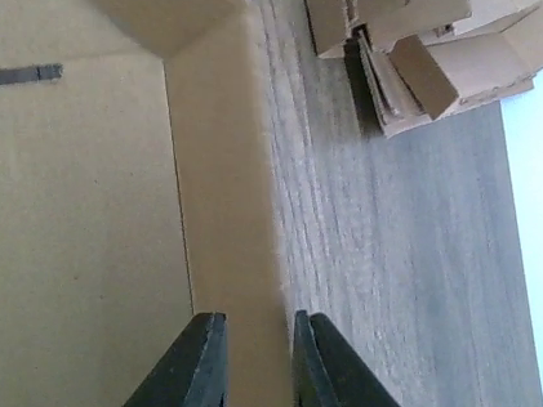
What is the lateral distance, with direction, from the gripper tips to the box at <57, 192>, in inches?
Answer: 3.0 inches to the left
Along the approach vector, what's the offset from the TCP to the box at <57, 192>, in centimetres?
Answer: 9.3 centimetres
